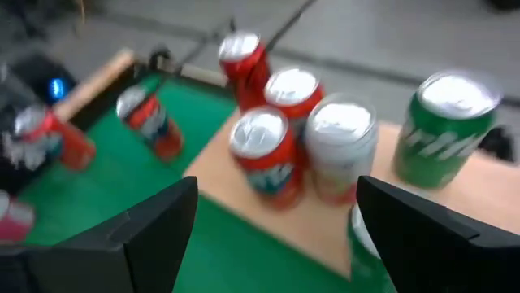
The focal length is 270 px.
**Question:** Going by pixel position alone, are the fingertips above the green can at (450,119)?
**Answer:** No

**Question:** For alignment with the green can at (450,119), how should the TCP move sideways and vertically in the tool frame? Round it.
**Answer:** 0.14m to the right; 0.00m up

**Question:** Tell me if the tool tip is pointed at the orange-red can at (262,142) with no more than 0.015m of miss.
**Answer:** No

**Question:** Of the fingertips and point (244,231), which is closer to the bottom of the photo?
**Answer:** Point (244,231)

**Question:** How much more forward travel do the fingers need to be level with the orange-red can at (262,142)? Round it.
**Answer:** 0.13m

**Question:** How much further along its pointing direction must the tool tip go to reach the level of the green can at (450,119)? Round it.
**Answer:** 0.11m

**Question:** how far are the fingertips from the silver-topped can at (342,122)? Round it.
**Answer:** 0.14m

